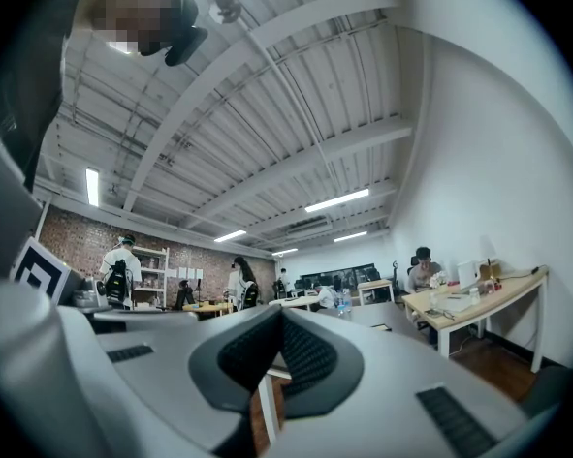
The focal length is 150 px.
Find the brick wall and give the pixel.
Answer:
(80, 241)

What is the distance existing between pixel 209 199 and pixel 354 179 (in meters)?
3.378

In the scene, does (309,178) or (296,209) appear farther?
(296,209)

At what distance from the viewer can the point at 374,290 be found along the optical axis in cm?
475.4

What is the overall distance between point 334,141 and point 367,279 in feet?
15.023

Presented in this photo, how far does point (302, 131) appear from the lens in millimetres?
1875

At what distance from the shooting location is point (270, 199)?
350.9cm

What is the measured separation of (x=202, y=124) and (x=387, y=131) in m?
2.504

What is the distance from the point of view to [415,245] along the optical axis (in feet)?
9.432

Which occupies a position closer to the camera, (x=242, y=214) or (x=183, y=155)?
(x=183, y=155)

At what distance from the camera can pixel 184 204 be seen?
3.168 meters

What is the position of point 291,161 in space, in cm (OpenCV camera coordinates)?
(8.0, -110.5, 225.0)

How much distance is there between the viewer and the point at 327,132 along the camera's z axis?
6.315 ft

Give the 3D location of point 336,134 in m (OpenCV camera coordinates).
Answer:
(0.767, -1.445, 1.935)

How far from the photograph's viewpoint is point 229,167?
2.389m

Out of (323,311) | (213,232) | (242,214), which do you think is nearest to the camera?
(323,311)

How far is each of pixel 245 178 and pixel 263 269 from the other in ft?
12.512

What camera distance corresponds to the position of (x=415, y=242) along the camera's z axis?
2.846 meters
